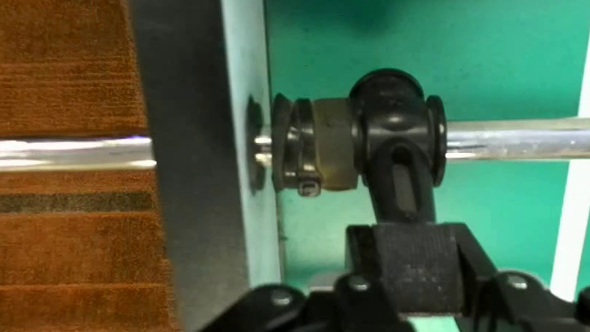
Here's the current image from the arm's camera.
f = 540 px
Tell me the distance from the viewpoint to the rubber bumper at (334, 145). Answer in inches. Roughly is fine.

approx. 7 in

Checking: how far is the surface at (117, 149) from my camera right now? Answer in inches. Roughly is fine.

approx. 7 in

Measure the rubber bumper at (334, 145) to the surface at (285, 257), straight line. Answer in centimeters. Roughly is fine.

approx. 13 cm

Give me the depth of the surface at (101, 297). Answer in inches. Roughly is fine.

approx. 46 in

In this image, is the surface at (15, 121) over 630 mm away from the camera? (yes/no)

yes

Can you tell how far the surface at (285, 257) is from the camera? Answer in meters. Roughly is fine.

approx. 0.30 m

